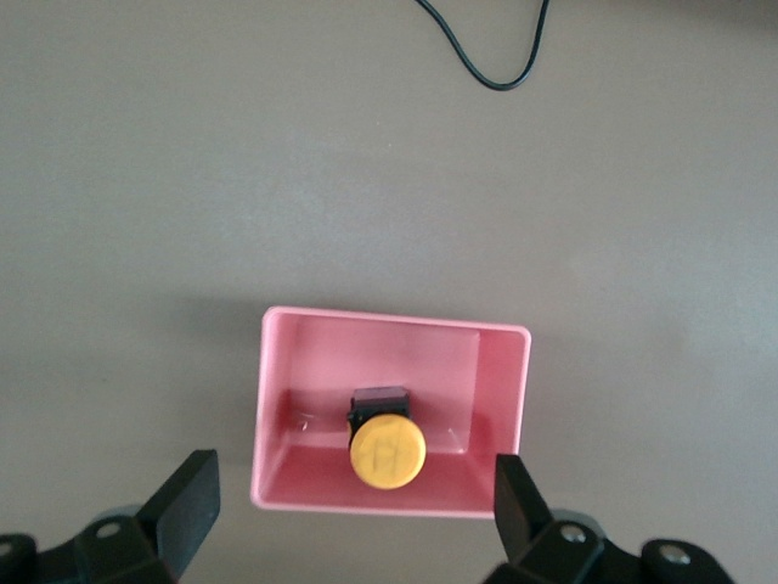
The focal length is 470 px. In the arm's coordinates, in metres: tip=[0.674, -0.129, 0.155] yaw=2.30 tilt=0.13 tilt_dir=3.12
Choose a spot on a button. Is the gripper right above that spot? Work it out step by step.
Button: at (387, 454)
Going straight down, the gripper lands at: (354, 376)
Error right in the image ~ 0.016 m
Error up in the image ~ -0.025 m
Image right, in the arm's axes = (cos(yaw), sin(yaw)) = (cos(2.30), sin(2.30)) = (-0.666, 0.746)
Image up, in the arm's axes = (-sin(yaw), cos(yaw)) = (-0.746, -0.666)
Move = error right * image right + error up * image up = 0.016 * (-0.666, 0.746) + (-0.025) * (-0.746, -0.666) = (0.008, 0.029) m
Goal = tip + move = (0.674, -0.129) + (0.008, 0.029) = (0.682, -0.100) m
Length of the move = sqrt(0.008**2 + 0.029**2) = 0.030 m
Lined up (within 0.02 m)? 0.030 >= 0.02, so no
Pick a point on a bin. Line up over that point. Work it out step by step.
Bin: at (500, 388)
Going straight down, the gripper lands at: (354, 376)
Error right in the image ~ 0.088 m
Error up in the image ~ -0.002 m
Image right, in the arm's axes = (cos(yaw), sin(yaw)) = (cos(2.30), sin(2.30)) = (-0.666, 0.746)
Image up, in the arm's axes = (-sin(yaw), cos(yaw)) = (-0.746, -0.666)
Move = error right * image right + error up * image up = 0.088 * (-0.666, 0.746) + (-0.002) * (-0.746, -0.666) = (-0.057, 0.067) m
Goal = tip + move = (0.674, -0.129) + (-0.057, 0.067) = (0.617, -0.062) m
Length of the move = sqrt((-0.057)**2 + 0.067**2) = 0.088 m
Already lined up (within 0.02 m)? 0.088 >= 0.02, so no
